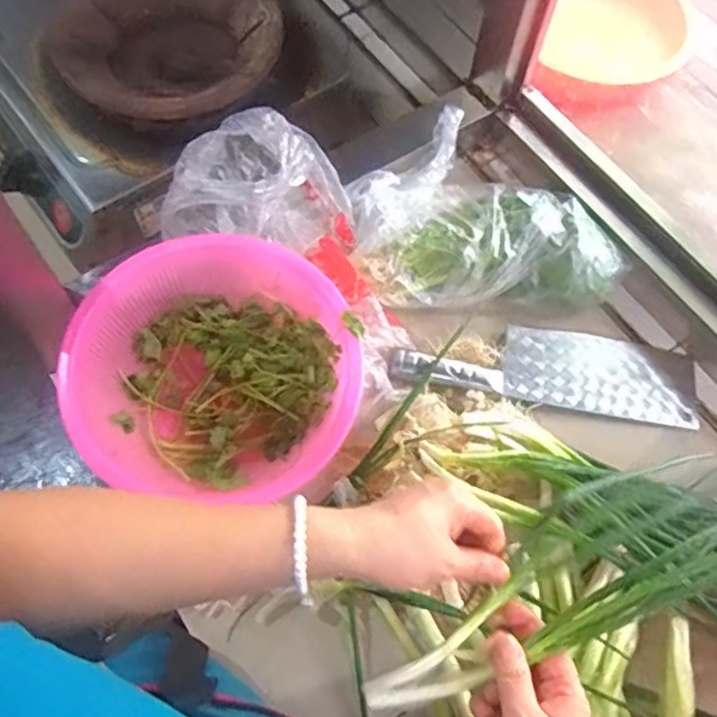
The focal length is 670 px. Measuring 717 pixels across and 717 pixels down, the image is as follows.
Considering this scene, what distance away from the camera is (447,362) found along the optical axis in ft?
2.06

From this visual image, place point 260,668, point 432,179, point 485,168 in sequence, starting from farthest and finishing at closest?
1. point 485,168
2. point 432,179
3. point 260,668

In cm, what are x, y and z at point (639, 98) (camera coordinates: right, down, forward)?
(96.0, -88.8, 230.0)

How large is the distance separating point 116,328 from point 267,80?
321mm

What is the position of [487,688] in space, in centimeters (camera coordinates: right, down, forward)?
(7.8, 20.1, 41.0)

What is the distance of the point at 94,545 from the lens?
1.057 ft

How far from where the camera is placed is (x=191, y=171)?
554mm

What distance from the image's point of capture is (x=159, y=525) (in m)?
0.33

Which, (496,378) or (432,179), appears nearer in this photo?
(496,378)

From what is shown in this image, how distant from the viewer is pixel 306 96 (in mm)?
759

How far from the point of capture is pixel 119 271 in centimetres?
57.3

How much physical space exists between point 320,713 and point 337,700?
0.02 meters

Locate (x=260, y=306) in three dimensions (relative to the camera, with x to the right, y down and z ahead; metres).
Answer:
(-0.093, -0.049, 0.637)

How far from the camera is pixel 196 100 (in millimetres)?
698

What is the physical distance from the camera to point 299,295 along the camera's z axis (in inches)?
24.95

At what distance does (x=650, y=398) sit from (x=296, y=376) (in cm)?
34.4

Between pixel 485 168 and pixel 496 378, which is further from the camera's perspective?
pixel 485 168

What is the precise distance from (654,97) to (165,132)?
212.8 centimetres

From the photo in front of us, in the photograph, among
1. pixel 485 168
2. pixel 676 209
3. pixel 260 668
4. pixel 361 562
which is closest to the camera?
pixel 361 562

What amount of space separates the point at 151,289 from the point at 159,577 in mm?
323

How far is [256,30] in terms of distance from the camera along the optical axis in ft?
2.48

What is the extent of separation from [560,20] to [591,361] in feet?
6.46

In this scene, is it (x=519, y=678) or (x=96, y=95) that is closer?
(x=519, y=678)
